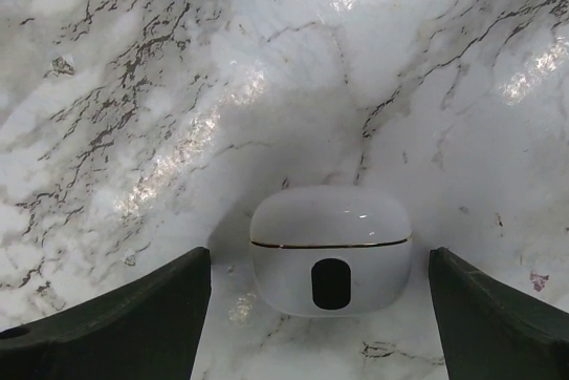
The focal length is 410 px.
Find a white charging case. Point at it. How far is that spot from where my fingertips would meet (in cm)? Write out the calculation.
Where the fingertips would meet: at (320, 256), depth ~ 14.9 cm
White charging case: at (331, 246), depth ~ 12.6 cm
Forward = object depth - fingertip depth = 12.6 - 14.9 = -2.3 cm
Right of the fingertips ~ 0.4 cm
Down from the fingertips ~ -0.6 cm
Distance = sqrt(forward**2 + right**2 + down**2) = sqrt((-2.3)**2 + 0.4**2 + (-0.6)**2) = 2.4 cm
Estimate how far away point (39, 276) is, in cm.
15.5
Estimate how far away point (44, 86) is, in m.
0.133
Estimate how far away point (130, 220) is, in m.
0.148
